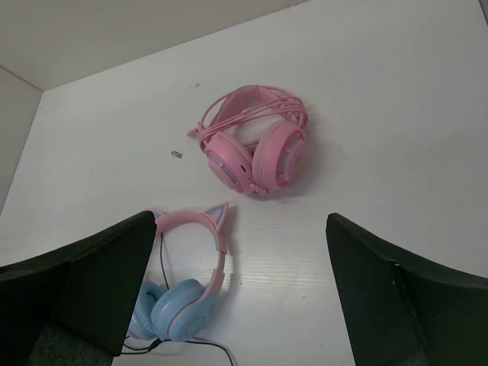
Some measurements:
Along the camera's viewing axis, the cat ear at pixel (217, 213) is 19.3 inches out.
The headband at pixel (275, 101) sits 14.7 inches from the gripper's fingertips.
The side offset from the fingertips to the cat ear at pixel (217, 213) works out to 2.0 inches to the left.
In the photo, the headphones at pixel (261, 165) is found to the right of the gripper.
